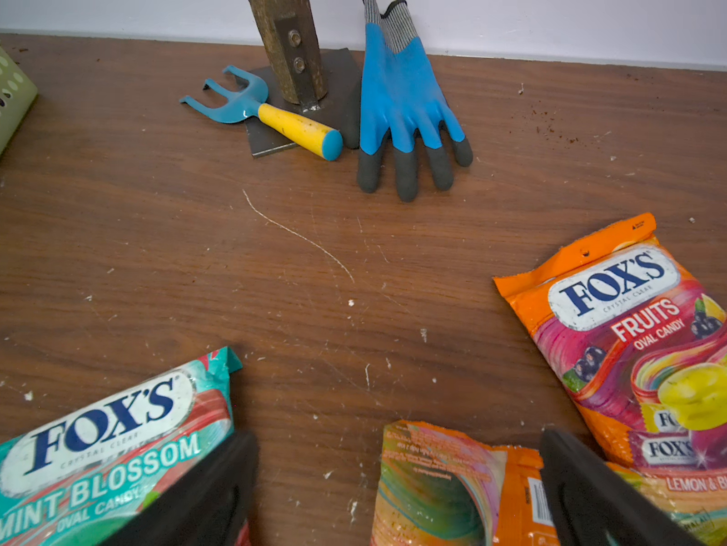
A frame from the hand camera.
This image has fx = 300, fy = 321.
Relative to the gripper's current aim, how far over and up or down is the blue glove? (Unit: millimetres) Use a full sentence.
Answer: The lateral and vertical move bringing the gripper in line with the blue glove is 15 mm to the right and 93 mm up.
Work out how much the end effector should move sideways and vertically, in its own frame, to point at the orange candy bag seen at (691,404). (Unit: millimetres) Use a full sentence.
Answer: Aligning the claw with the orange candy bag seen at (691,404) in the gripper frame takes 174 mm to the right and 52 mm down.
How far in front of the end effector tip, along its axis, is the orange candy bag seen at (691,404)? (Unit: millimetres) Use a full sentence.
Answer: The orange candy bag seen at (691,404) lies ahead of the gripper tips, along the gripper axis, by 64 mm.
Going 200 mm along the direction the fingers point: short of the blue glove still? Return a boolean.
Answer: True
